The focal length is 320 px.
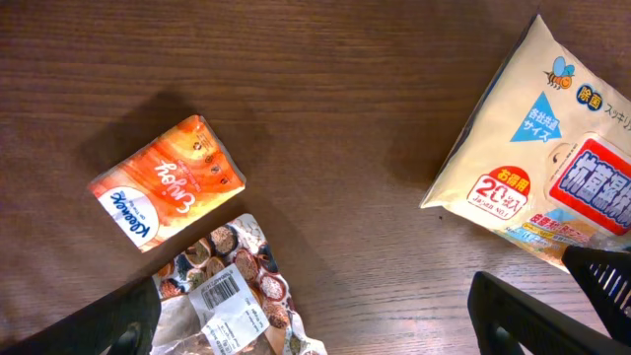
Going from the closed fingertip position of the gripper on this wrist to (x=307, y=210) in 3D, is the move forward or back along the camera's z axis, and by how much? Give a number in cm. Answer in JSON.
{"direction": "forward", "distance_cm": 13.3}

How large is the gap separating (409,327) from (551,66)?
21.5 cm

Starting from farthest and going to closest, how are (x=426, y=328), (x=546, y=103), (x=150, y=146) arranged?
(x=426, y=328), (x=546, y=103), (x=150, y=146)

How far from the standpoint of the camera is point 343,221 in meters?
0.23

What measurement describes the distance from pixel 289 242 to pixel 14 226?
0.18 meters

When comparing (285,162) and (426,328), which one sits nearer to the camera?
(285,162)

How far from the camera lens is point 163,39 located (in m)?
0.19

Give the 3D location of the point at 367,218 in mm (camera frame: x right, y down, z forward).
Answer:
(37, 30, 236)

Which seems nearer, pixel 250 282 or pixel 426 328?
pixel 250 282

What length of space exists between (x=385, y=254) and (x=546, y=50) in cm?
17.2

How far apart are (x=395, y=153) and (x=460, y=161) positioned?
4.4 centimetres

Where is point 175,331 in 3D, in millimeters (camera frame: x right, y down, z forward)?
(-94, 103, 212)

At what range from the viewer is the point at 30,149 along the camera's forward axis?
19.5 cm

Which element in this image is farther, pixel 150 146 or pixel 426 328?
pixel 426 328

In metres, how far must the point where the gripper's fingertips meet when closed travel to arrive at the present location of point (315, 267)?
0.15

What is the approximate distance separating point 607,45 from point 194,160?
30.3cm

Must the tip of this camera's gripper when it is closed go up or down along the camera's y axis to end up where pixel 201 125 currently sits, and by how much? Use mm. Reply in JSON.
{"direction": "up", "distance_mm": 64}

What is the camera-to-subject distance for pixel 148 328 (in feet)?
0.29

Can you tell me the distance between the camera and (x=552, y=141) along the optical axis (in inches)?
8.22

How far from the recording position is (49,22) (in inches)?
7.22

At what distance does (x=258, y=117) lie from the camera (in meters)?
0.21

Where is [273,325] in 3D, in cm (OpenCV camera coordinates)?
(-2.9, 10.1, 21.8)

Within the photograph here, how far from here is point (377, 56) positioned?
0.699 feet

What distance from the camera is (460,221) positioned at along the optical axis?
24.7cm

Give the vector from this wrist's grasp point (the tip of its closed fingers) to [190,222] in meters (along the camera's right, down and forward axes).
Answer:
(-0.074, -0.007, 0.096)

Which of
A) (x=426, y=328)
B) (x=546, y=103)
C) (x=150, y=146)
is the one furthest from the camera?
(x=426, y=328)

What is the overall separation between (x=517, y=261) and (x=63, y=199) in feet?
1.11
